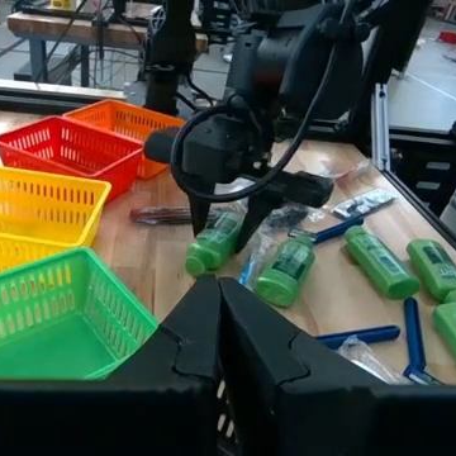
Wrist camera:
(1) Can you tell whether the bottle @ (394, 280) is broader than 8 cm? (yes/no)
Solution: no
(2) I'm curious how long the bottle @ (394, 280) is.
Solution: 9.6 cm
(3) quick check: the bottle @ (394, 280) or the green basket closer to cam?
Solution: the green basket
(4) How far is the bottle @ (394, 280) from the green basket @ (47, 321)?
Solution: 32.4 cm
